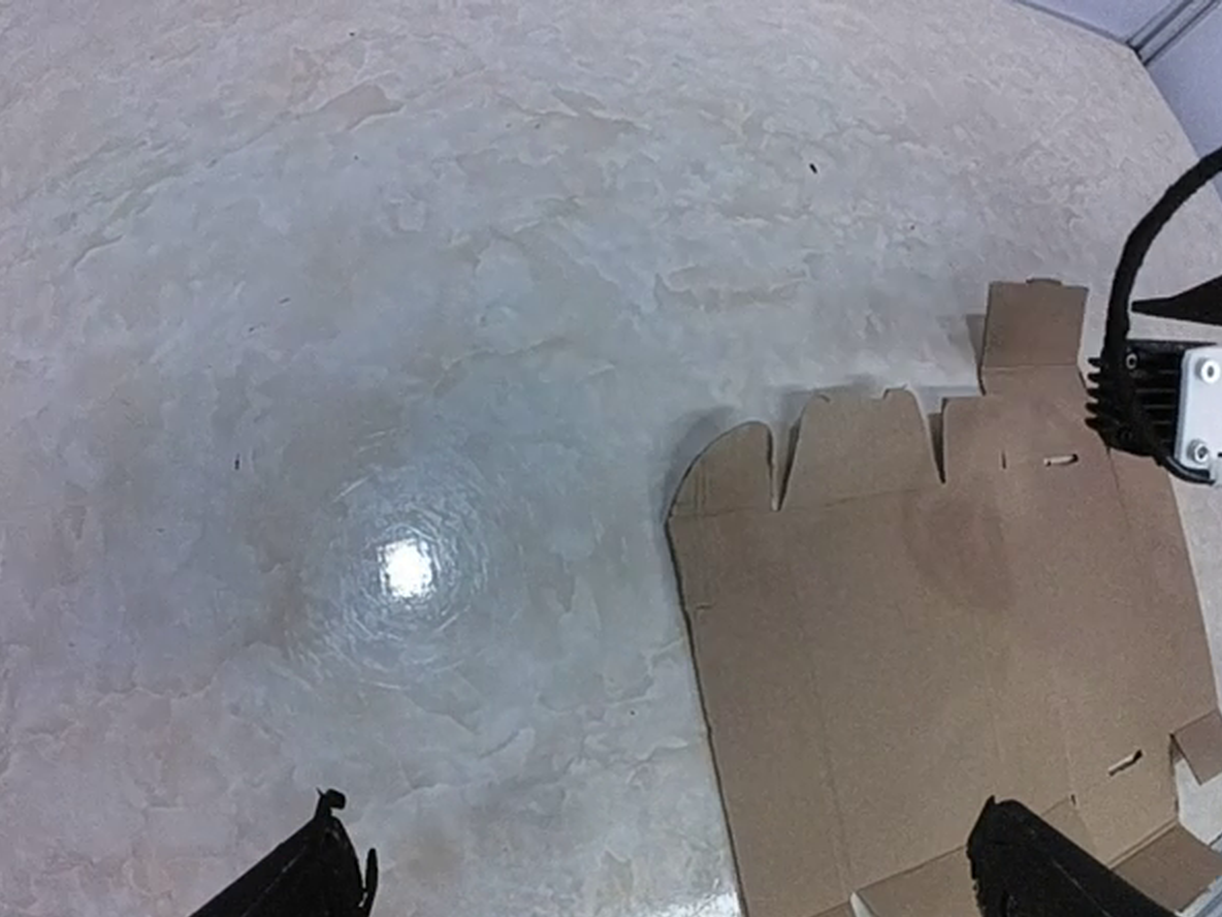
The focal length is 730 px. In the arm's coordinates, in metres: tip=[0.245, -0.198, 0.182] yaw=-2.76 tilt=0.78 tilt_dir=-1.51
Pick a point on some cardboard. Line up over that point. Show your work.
Cardboard: at (927, 641)
Spot straight below the gripper: (524, 760)
Offset right in the picture ≈ 0.179 m
Offset up in the picture ≈ 0.041 m
Picture right, in the arm's axes = (cos(yaw), sin(yaw)) = (cos(-2.76), sin(-2.76)) = (-0.928, -0.372)
Picture up, in the arm's axes = (-sin(yaw), cos(yaw)) = (0.372, -0.928)
Move = offset right × picture right + offset up × picture up = 0.179 × (-0.928, -0.372) + 0.041 × (0.372, -0.928) = (-0.151, -0.105) m
Goal = tip + move = (0.245, -0.198) + (-0.151, -0.105) = (0.094, -0.303) m
Length of the move = √((-0.151)² + (-0.105)²) = 0.184 m
Lined up to begin with (within 0.02 m)? 0.184 ≥ 0.02, so no
